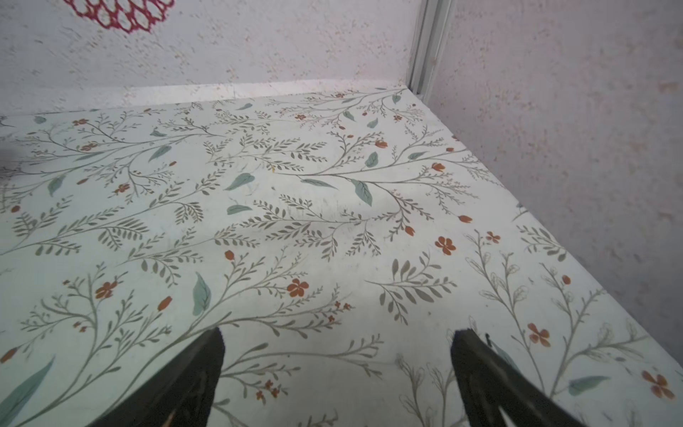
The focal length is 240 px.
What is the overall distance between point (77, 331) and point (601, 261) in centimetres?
42.6

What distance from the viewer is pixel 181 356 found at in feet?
0.249

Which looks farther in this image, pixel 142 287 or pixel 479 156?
pixel 479 156

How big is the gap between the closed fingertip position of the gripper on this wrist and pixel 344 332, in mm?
70

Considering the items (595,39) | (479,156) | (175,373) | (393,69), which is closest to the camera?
(175,373)

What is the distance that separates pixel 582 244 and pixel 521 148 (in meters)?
0.114

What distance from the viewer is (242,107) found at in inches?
14.43

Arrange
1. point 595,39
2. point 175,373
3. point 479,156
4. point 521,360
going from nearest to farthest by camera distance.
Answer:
point 175,373 → point 521,360 → point 595,39 → point 479,156

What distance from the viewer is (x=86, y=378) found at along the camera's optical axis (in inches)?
5.47

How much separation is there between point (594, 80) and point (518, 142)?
84 mm

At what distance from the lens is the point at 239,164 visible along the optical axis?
274mm

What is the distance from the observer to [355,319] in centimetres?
16.4

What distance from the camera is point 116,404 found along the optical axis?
13.2 cm

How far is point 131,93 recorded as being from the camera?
1.292 feet

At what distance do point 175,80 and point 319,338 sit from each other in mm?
455

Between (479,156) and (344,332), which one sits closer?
(344,332)

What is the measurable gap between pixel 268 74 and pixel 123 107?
8.83 inches

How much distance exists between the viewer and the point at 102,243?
20.0 cm

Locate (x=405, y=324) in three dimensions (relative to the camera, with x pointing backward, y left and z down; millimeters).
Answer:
(-162, -45, 74)

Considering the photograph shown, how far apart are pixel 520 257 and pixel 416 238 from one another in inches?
3.37

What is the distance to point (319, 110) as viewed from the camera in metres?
0.368

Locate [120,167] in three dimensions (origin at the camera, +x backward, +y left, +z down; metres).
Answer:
(-0.267, 0.246, -0.042)

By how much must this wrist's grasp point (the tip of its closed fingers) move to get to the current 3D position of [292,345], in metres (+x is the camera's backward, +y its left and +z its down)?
(-0.058, 0.029, 0.032)

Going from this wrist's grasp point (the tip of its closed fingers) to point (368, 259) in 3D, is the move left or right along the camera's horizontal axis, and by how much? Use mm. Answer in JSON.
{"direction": "right", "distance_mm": 25}

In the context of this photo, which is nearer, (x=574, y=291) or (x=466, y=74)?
(x=574, y=291)

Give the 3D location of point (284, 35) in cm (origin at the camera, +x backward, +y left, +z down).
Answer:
(-39.1, 9.1, -26.4)

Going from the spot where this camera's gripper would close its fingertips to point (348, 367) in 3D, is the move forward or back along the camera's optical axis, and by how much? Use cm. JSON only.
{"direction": "forward", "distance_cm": 5.1}
